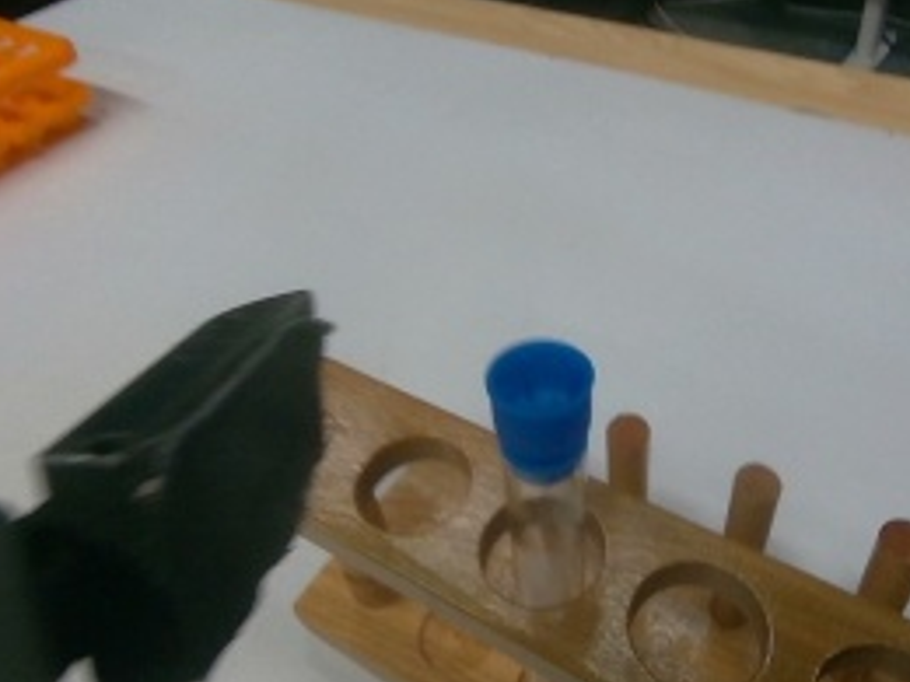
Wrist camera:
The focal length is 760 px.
**Question:** Looking at this photo, what's the depth of the blue cap near (x=537, y=379)? (in millimetres)
**Answer:** 116

**Question:** Judging by the image, how wide do you think the blue cap near (x=537, y=379) is? (in millimetres)
**Answer:** 14

**Question:** How long is the blue cap near (x=537, y=379) physically? (in millimetres)
**Answer:** 22

